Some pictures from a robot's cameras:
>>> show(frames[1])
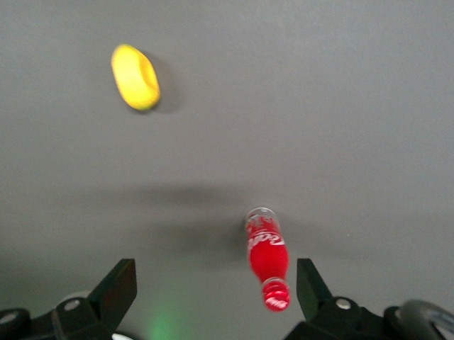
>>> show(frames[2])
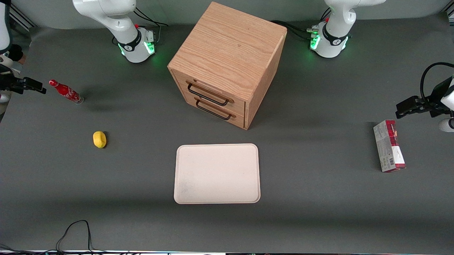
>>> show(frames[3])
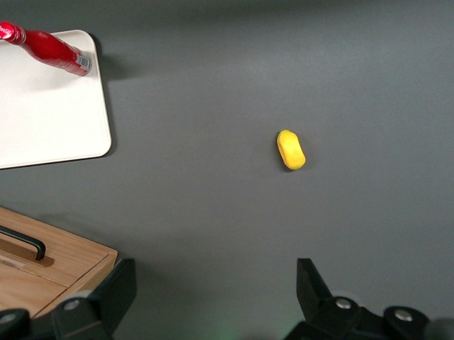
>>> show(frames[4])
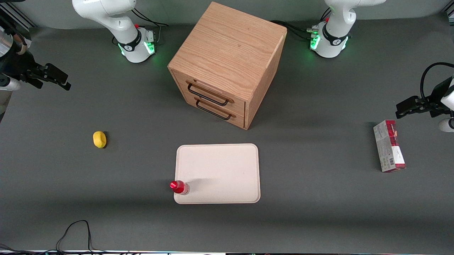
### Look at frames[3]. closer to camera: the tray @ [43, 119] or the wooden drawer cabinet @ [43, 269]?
It's the wooden drawer cabinet.

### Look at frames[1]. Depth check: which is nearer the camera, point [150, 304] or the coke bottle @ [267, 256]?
Pretty sure it's the coke bottle @ [267, 256].

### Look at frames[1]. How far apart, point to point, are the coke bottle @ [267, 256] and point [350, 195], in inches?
Close to 8.1 in.

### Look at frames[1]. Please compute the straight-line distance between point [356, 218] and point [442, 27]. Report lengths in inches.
About 11.8 in apart.

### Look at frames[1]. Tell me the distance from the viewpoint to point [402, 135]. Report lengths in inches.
That's 16.4 in.

